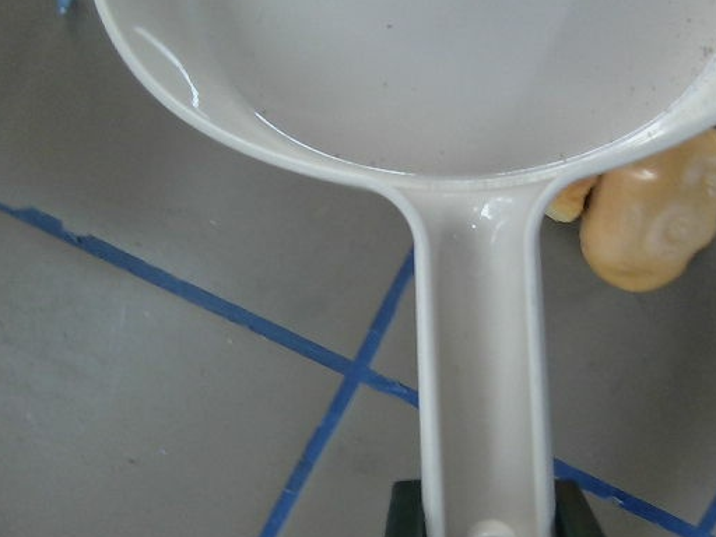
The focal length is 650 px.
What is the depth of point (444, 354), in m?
0.155
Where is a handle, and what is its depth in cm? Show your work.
Location: (487, 478)
Edge pixels: (421, 406), (544, 402)
Size in pixels = sqrt((544 - 421)**2 + (406 - 402)**2) = 123 px
Physical size ~ 2.8 cm
Depth = focal length * physical size / size in pixels = 650 * 2.8 / 123 = 14.8 cm
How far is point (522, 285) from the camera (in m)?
0.153
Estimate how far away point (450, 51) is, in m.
0.217
